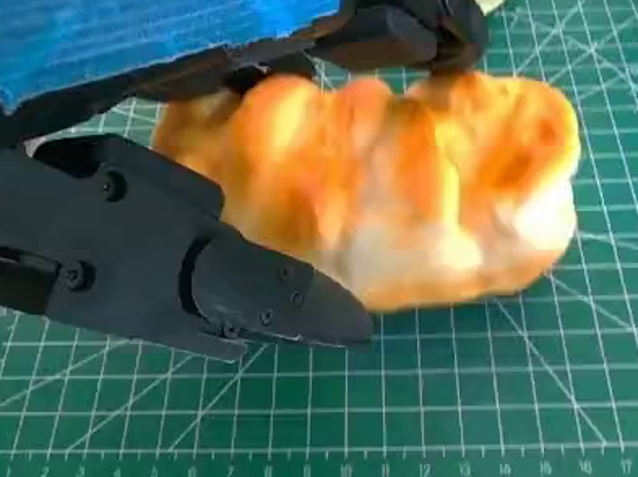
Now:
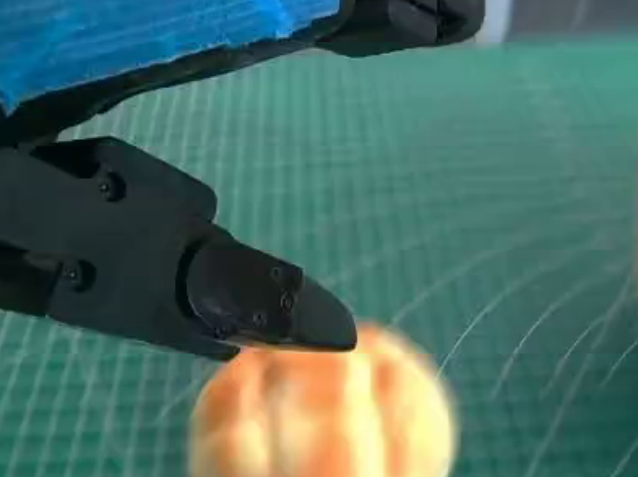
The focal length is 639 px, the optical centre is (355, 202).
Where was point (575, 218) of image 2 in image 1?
out of view
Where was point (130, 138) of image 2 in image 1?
out of view
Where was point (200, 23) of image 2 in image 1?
on the gripper
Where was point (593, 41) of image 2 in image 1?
out of view
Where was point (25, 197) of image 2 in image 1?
on the gripper
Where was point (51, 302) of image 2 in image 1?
on the gripper
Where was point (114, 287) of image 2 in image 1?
on the gripper
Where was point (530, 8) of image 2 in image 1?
out of view
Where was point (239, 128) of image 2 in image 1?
out of view
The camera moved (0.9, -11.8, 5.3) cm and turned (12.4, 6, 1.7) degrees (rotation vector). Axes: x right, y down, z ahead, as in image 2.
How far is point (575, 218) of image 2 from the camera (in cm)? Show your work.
In image 1: out of view, so can't triangulate
Estimated depth ≈ 29.3 cm
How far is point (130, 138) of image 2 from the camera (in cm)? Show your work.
In image 1: out of view, so can't triangulate
Estimated depth ≈ 32.8 cm
